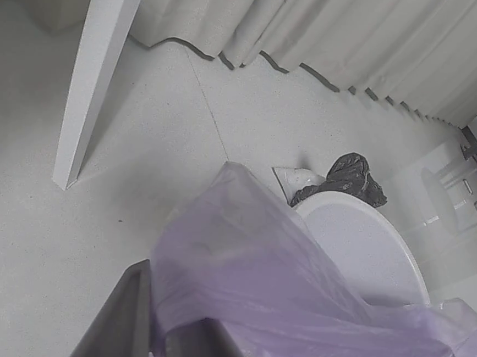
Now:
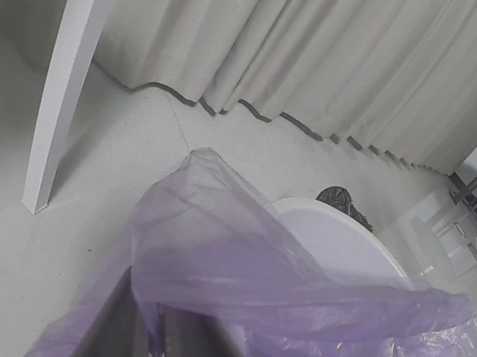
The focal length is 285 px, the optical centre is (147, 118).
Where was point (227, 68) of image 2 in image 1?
[247, 23]
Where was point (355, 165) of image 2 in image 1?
[371, 115]
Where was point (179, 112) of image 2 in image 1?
[198, 67]
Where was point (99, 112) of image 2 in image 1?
[118, 75]
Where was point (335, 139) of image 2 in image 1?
[352, 90]
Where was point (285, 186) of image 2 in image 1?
[303, 143]
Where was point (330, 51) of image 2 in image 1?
[353, 4]
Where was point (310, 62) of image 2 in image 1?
[332, 15]
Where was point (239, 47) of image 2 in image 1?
[260, 2]
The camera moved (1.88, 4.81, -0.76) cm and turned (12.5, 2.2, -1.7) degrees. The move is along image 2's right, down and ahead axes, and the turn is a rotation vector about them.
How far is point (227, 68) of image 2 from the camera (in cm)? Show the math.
Same point in image 1: (247, 23)
Lens distortion: too large to triangulate
Depth by eye ≈ 67.5 cm
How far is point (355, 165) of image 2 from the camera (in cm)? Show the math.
Same point in image 1: (371, 115)
Lens distortion: too large to triangulate
Depth by eye ≈ 98.2 cm
